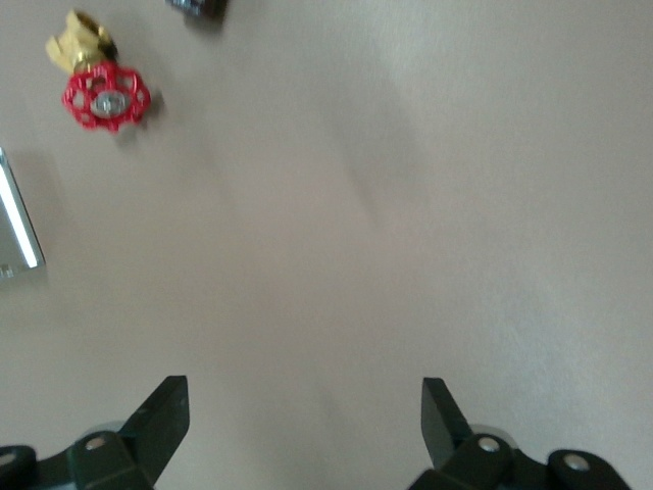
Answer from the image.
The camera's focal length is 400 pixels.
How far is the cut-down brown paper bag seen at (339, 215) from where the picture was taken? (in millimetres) The camera can't see the cut-down brown paper bag from here.
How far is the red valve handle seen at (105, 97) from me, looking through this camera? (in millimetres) 246 millimeters
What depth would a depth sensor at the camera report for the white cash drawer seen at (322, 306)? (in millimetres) The camera can't see the white cash drawer from here.
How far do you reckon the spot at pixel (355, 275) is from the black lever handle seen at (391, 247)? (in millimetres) I'd need a view that shows the black lever handle, and this one doesn't.
